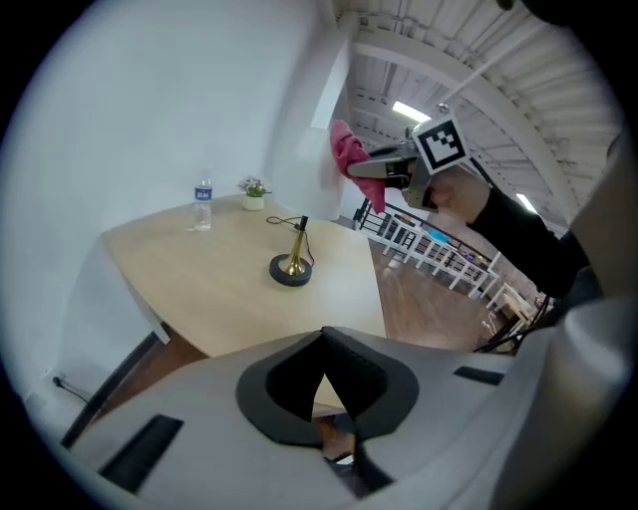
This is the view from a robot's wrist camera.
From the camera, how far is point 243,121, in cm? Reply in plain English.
Point 243,121 sits 72.3 centimetres from the camera.
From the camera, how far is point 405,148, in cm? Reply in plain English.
Point 405,148 sits 19.2 centimetres from the camera.
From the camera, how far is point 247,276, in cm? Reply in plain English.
Point 247,276 sits 38.9 centimetres from the camera.
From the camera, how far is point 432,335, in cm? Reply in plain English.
Point 432,335 sits 148.6 centimetres from the camera.
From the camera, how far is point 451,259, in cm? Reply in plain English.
Point 451,259 sits 326.6 centimetres from the camera.
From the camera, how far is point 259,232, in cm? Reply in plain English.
Point 259,232 sits 62.1 centimetres from the camera.
